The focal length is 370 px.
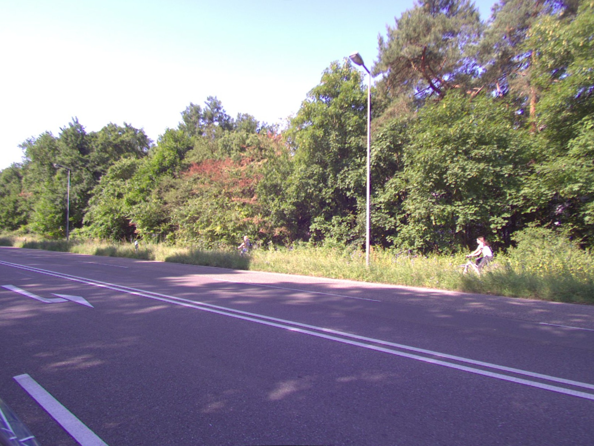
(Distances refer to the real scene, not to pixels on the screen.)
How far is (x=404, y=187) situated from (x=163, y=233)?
21774 mm

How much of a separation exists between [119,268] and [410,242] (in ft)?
43.9

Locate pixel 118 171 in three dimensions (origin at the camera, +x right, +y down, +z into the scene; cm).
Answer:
(-1938, -542, 3989)

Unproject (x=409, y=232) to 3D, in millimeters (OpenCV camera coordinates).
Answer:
(5321, 447, 17605)

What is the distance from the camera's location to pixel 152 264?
19.1m

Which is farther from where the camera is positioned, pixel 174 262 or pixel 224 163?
pixel 224 163

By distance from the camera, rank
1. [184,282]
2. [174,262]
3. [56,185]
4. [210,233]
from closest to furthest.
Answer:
[184,282], [174,262], [210,233], [56,185]

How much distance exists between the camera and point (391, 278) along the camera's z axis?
1160cm

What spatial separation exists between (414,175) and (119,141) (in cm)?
4177

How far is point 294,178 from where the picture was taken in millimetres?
21381

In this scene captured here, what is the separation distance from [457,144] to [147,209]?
22.6 m

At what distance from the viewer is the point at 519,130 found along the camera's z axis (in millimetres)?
16738

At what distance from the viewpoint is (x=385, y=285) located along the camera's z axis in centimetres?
1117

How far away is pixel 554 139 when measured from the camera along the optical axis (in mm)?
17059

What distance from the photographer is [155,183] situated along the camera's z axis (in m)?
32.0

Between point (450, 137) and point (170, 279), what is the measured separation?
43.4 feet

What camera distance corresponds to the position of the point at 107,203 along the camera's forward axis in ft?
119

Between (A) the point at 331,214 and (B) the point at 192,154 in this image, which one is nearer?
(A) the point at 331,214

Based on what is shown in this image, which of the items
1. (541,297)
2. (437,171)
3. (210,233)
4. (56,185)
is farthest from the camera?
(56,185)

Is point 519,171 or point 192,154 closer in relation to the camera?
point 519,171

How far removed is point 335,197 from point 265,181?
466 centimetres

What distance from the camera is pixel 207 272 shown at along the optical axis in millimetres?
14602

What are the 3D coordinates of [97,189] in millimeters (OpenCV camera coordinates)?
(-21764, -3506, 39991)
